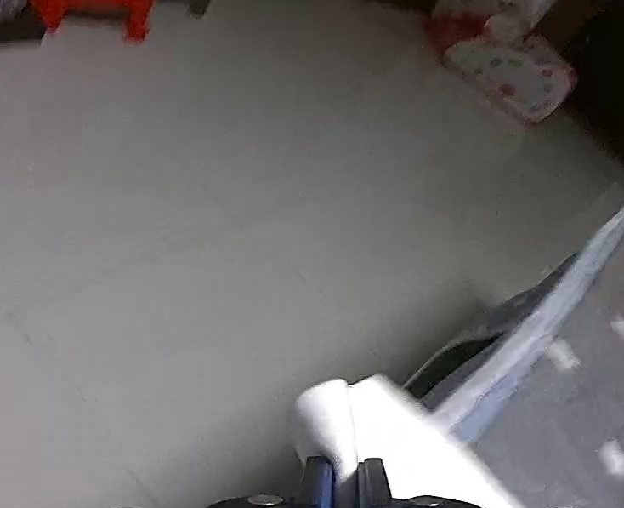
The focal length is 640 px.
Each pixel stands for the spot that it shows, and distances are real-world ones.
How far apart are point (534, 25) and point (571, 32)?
1.203 ft

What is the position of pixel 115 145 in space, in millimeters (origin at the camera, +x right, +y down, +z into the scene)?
(-448, -251, 1382)

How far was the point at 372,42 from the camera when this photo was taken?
115.61 inches

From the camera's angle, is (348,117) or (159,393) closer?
(159,393)

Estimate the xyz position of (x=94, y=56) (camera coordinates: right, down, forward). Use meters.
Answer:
(-0.594, -0.548, 1.605)

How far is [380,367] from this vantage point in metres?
1.321

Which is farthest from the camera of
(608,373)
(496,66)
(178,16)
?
(496,66)

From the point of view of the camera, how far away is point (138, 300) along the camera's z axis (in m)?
1.103

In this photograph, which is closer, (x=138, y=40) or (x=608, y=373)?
(x=608, y=373)

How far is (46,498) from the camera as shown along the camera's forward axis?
757 mm

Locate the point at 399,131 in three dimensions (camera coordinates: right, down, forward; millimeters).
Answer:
(314, -451, 2273)

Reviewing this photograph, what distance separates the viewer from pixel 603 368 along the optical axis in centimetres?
33.9

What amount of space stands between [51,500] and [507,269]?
1578mm

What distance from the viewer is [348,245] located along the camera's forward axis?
1.581m

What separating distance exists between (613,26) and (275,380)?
14.058ft

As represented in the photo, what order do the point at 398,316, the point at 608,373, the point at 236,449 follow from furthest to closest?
the point at 398,316, the point at 236,449, the point at 608,373

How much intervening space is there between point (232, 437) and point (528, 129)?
2826 millimetres

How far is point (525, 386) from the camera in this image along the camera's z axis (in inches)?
11.07

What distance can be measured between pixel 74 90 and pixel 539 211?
1861mm

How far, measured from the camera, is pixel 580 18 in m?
3.896

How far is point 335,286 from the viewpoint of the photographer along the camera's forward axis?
143.5cm

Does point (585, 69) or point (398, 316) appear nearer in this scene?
point (398, 316)

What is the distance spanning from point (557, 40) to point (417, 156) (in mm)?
2472
